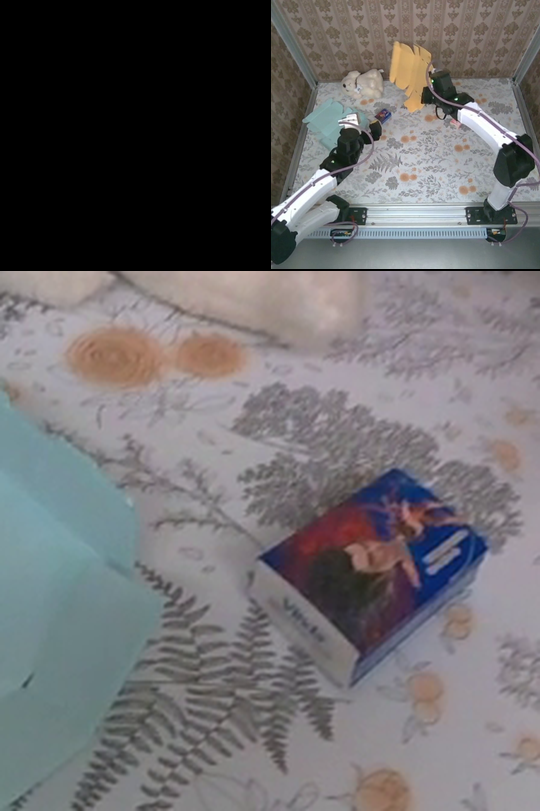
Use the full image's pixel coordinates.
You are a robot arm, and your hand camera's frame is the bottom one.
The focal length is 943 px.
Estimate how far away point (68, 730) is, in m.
0.28
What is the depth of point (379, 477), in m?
0.37
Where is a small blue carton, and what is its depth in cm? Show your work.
Location: (367, 566)
Edges: (292, 635), (443, 500)
Size in the image = sqrt((443 - 292)^2 + (635 - 500)^2) = 203 px
True size: about 7.7 cm
Depth = focal length * true size / size in the image = 943 * 7.7 / 203 = 35.8 cm
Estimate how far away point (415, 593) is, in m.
0.33
